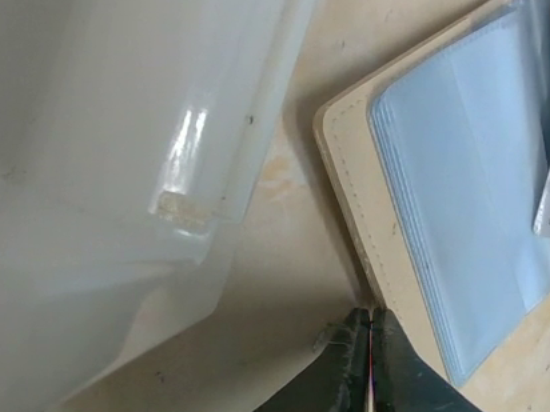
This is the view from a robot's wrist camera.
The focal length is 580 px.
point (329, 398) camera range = 0.088m.
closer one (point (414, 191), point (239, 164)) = Point (239, 164).
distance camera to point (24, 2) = 0.101m.
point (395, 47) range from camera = 0.144m.
